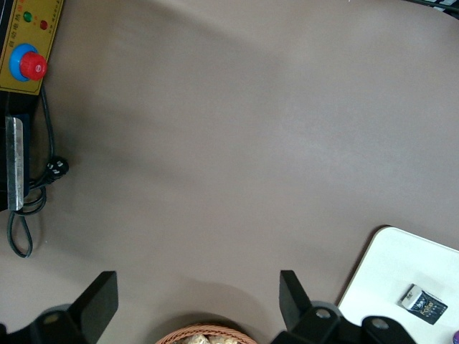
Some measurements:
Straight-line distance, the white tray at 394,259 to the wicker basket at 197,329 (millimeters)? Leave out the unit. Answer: 406
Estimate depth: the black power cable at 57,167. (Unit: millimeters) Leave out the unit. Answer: 510
